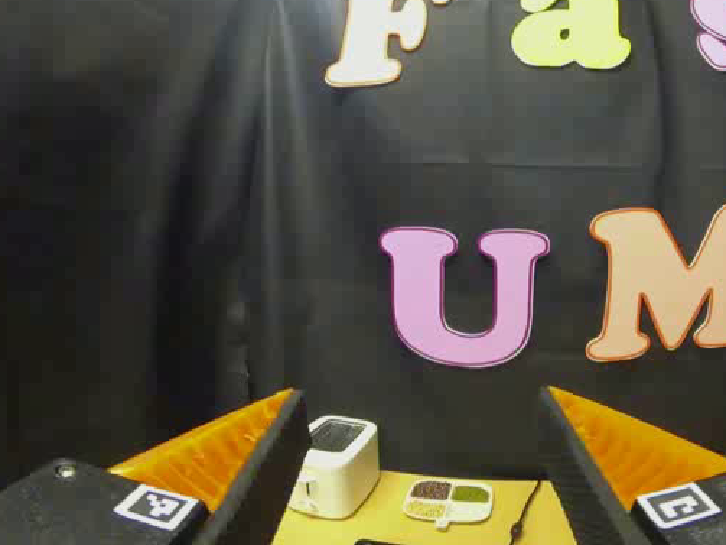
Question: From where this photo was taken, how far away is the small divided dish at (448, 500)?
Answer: 778mm

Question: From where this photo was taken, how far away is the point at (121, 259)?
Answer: 637mm

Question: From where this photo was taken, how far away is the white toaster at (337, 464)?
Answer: 695mm

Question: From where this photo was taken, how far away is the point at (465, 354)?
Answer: 840mm

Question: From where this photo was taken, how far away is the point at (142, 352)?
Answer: 688mm

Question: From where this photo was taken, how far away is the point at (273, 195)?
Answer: 928mm

